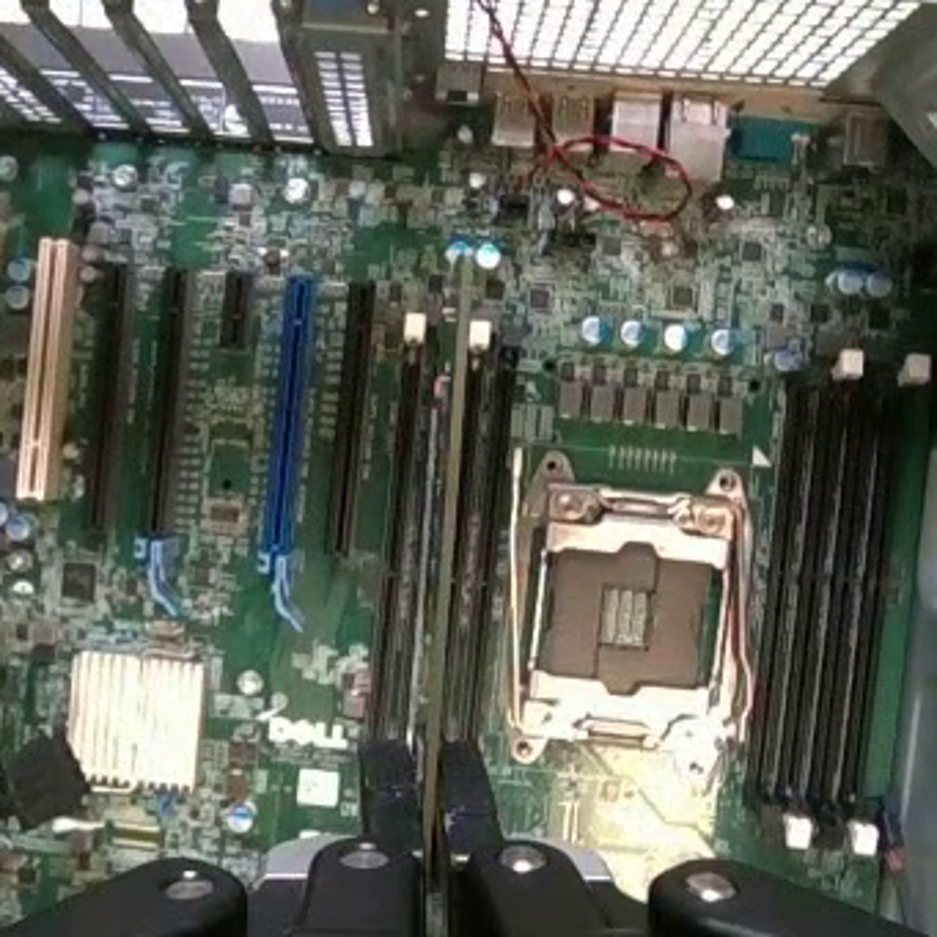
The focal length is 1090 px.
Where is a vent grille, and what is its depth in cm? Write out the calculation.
Pixel: (600, 6)
Edges: (494, 2), (895, 24)
Span in the image = √((895 - 494)² + (24 - 2)²) = 402 px
Real span ≈ 9.7 cm
Depth = focal length × real span / span in the image = 1090 × 9.7 / 402 = 26.3 cm
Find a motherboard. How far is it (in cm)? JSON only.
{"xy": [424, 452], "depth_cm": 35.5}
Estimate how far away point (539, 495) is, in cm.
35.2
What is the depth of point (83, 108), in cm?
33.5
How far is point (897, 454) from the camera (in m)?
0.344
